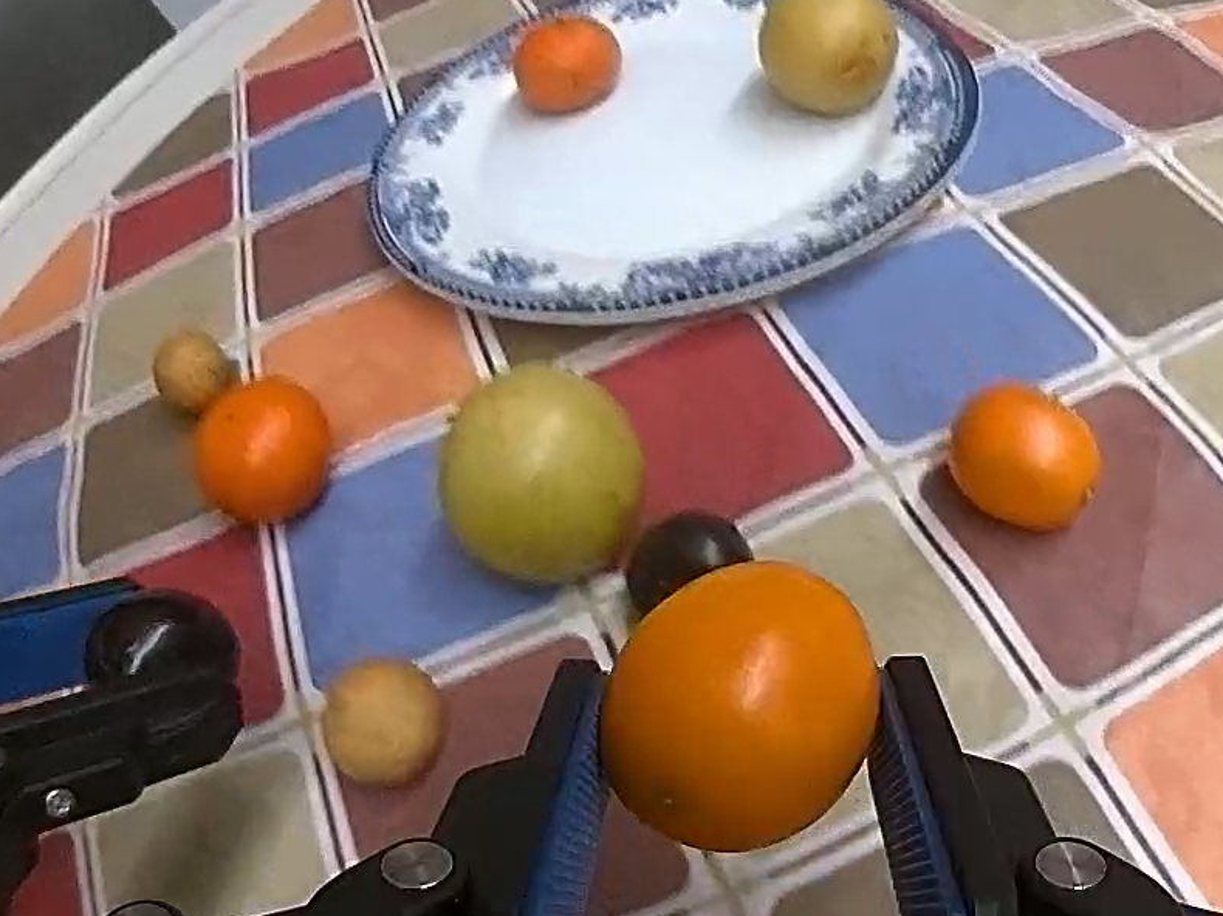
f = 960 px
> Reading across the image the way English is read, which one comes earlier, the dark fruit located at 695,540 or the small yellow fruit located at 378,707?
the small yellow fruit
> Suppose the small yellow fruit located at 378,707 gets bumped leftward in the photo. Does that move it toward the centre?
no
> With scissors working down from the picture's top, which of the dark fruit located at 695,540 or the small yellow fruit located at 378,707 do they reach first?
the dark fruit
